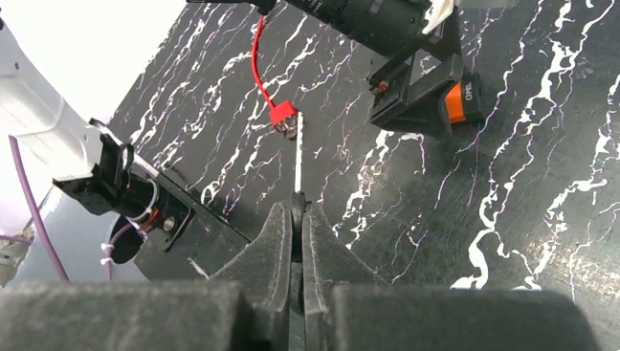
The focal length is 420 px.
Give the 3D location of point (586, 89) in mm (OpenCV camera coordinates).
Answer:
(247, -77, 367)

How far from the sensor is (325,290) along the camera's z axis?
0.073 m

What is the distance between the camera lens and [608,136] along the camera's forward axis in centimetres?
34.4

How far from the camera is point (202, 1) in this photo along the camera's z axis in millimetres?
299

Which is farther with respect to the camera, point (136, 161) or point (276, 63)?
point (136, 161)

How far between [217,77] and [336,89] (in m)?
0.240

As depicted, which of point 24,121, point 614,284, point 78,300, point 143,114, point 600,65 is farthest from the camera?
point 143,114

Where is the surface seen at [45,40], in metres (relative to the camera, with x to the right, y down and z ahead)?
(-0.475, -0.242, 0.721)

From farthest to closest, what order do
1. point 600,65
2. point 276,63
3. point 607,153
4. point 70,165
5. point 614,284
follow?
point 276,63 → point 70,165 → point 600,65 → point 607,153 → point 614,284

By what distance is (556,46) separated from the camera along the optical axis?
1.301 ft

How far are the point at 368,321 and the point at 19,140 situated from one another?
1.690ft

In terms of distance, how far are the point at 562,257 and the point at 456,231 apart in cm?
8.4

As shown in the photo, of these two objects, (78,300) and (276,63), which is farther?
(276,63)

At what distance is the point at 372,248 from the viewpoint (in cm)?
41.7

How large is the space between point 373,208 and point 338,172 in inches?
2.52

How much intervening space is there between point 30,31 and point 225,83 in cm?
37.3

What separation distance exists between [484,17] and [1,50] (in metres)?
0.480

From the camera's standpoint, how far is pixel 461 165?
40.1 cm

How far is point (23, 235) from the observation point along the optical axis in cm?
79.7

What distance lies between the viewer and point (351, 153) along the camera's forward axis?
473 mm

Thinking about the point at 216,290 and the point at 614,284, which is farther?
the point at 614,284

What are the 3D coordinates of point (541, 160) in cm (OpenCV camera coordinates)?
(20.3, -1.4, 36.6)

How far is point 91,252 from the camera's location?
665 millimetres
